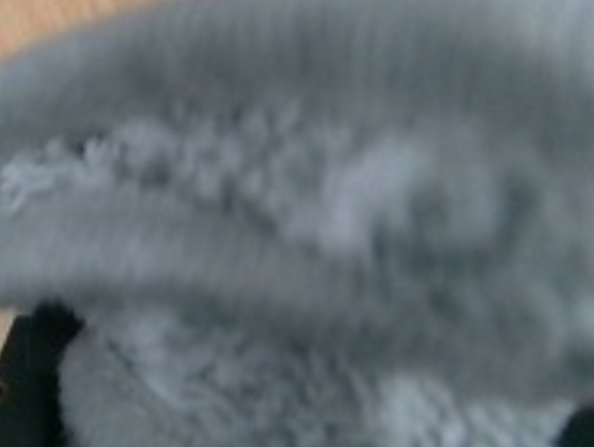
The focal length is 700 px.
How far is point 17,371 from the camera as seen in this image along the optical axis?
75mm

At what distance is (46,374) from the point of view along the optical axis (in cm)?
7.5

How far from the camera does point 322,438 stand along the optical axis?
6.6 centimetres

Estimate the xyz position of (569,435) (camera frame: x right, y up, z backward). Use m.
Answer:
(0.027, -0.021, -0.075)

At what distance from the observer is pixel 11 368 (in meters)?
0.07

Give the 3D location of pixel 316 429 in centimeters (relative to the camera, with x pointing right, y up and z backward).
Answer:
(0.2, -1.9, -6.6)

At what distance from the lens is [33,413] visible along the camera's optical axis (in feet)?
0.22

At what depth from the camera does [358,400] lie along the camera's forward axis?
0.07 meters

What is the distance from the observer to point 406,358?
2.66 inches

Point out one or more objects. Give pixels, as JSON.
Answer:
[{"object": "grey fuzzy sock", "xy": [380, 287]}]

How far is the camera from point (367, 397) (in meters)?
0.07
